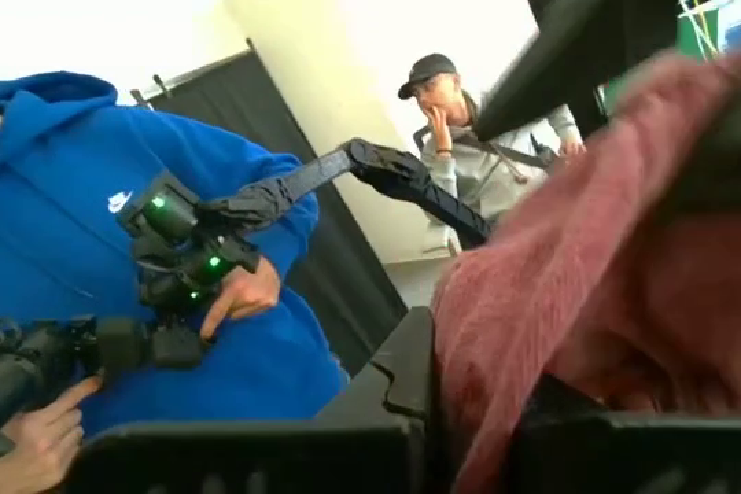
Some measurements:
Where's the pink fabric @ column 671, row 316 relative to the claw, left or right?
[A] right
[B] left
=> [A]
